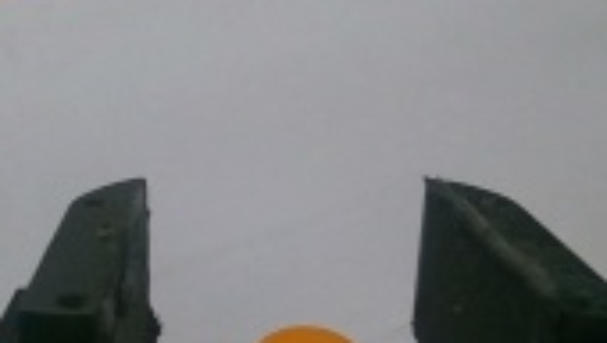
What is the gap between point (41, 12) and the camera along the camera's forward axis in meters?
0.380

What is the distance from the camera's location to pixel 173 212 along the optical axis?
293 millimetres

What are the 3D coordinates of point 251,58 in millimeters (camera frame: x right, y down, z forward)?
(-25, -52, 368)

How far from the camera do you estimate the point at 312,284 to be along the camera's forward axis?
0.276m

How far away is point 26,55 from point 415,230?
7.66 inches

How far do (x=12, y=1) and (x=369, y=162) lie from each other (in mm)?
201

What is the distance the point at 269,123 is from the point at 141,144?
0.185 ft

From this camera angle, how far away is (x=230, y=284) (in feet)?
0.890

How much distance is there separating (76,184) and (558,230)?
0.612 ft

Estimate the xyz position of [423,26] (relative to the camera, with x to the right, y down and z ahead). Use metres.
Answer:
(0.058, -0.071, 0.403)

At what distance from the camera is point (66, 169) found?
0.302 m

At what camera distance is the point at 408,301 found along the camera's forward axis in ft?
0.903

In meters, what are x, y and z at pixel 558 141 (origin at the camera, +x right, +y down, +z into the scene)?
(0.107, -0.012, 0.349)

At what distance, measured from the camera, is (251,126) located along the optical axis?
1.094ft

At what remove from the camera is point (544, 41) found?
404 millimetres

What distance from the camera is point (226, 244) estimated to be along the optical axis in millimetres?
284

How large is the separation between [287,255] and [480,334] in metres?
0.195
